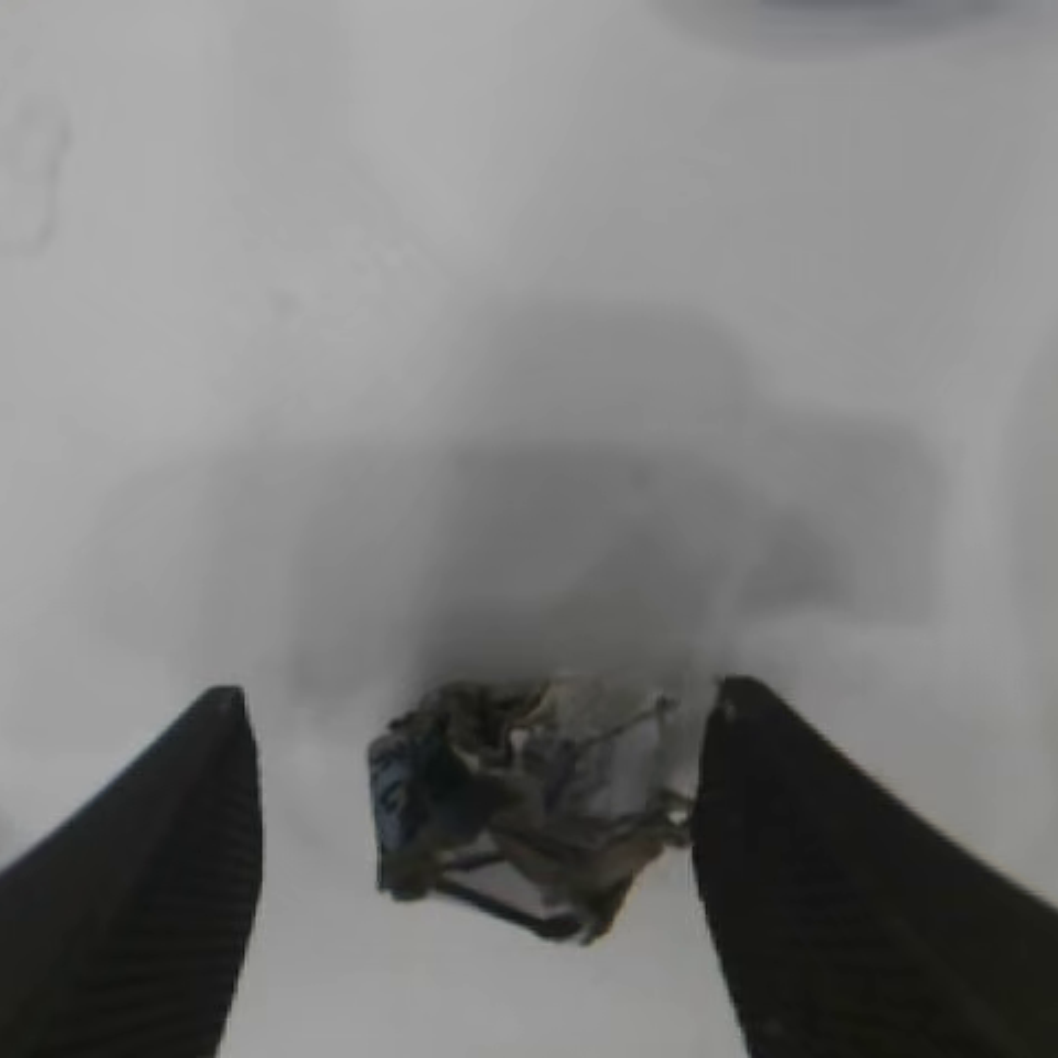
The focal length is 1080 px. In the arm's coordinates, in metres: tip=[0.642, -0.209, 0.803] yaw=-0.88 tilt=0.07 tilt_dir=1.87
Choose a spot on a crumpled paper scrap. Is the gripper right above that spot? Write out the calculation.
Crumpled paper scrap: pixel (523, 805)
Going straight down, the gripper lands at: (471, 715)
Offset right in the picture ≈ 0.006 m
Offset up in the picture ≈ -0.005 m
Picture right, in the arm's axes = (cos(yaw), sin(yaw)) = (cos(-0.88), sin(-0.88)) = (0.637, -0.771)
Picture up, in the arm's axes = (-sin(yaw), cos(yaw)) = (0.771, 0.637)
Move = offset right × picture right + offset up × picture up = 0.006 × (0.637, -0.771) + (-0.005) × (0.771, 0.637) = (0.000, -0.008) m
Target = tip + move = (0.642, -0.209) + (0.000, -0.008) = (0.642, -0.217) m
Distance to move = √(0.000² + (-0.008)²) = 0.008 m
Lined up (within 0.02 m)? 0.008 < 0.02, so yes
